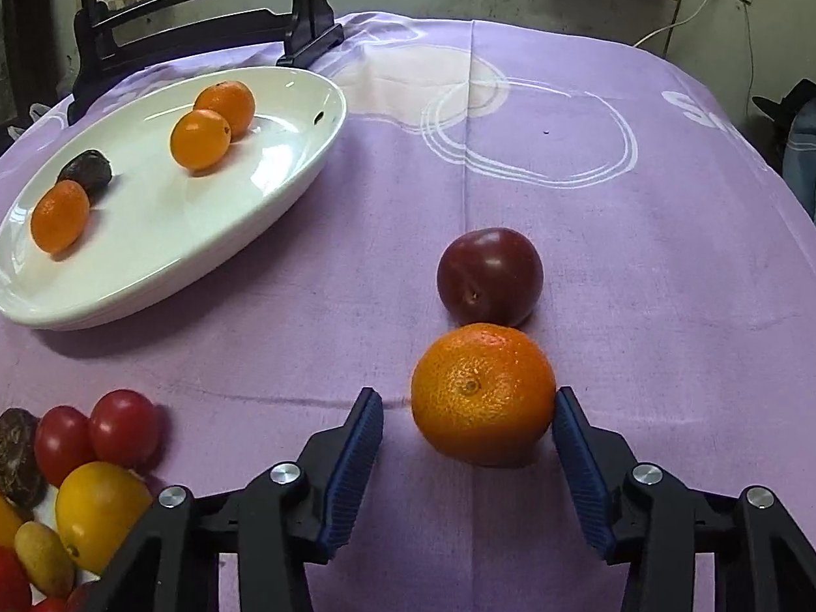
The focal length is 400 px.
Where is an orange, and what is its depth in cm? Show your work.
Position in the image: (482, 385)
Edges: (411, 378), (552, 408)
Size in pixels = sqrt((552 - 411)^2 + (408 - 378)^2) = 144 px
Physical size ≈ 4.1 cm
Distance from the camera = focal length * physical size / size in pixels = 400 * 4.1 / 144 = 11.4 cm
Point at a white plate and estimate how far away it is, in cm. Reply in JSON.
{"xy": [163, 226], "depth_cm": 16.6}
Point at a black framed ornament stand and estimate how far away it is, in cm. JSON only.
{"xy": [308, 32], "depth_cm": 30.8}
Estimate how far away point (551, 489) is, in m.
0.12
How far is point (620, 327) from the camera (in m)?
0.15
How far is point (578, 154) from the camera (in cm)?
23.1
